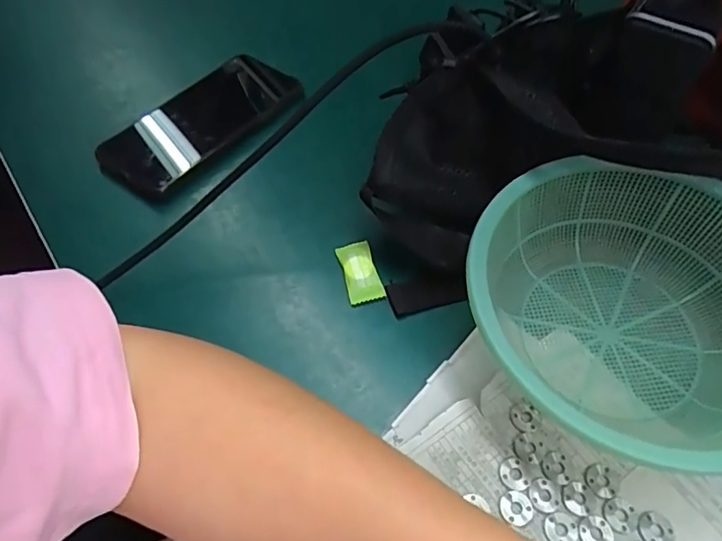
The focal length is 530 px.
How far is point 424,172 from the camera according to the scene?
345 mm

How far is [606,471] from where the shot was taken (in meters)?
0.286

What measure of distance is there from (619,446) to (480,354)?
98mm

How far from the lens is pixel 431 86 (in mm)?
342

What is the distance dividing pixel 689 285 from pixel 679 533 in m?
0.151

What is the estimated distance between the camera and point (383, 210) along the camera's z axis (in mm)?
349

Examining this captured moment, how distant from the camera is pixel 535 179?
32.6 cm

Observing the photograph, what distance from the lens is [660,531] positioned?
269mm

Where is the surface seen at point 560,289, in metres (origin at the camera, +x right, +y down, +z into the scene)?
(0.132, 0.013, 0.352)

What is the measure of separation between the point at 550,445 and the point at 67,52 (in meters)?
0.506

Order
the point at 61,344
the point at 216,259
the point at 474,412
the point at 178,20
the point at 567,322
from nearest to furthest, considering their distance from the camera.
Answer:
the point at 61,344, the point at 474,412, the point at 567,322, the point at 216,259, the point at 178,20

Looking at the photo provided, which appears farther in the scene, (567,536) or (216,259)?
(216,259)

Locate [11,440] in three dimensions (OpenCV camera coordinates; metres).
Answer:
(-0.126, 0.061, 0.191)

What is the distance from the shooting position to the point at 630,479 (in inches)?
11.18

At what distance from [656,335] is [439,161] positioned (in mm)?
174

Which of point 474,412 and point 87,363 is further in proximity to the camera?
point 474,412

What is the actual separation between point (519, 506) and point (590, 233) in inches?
7.31

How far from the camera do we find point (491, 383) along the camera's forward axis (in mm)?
310

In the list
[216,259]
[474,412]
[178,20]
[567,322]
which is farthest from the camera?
[178,20]

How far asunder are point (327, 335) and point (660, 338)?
20.8 centimetres

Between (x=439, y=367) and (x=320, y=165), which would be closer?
(x=439, y=367)

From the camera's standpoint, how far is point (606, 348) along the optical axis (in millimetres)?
327

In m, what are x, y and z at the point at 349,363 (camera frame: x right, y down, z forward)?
(-0.007, 0.057, 0.328)
